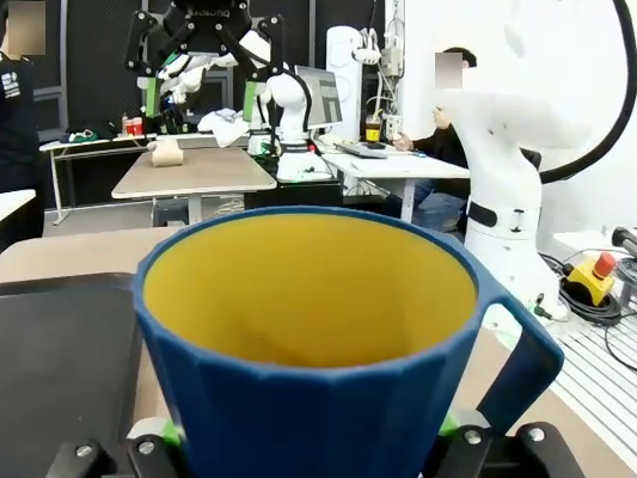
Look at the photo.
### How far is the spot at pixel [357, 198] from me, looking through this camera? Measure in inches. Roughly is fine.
115 inches.

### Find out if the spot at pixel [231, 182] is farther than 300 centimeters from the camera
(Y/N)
N.

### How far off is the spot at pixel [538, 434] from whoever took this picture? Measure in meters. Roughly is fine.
0.09 meters.

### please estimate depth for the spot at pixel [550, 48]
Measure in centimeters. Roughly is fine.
51 centimeters.

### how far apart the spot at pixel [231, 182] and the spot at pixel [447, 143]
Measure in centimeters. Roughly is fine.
129 centimeters.

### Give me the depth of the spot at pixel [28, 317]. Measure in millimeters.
371 millimeters.

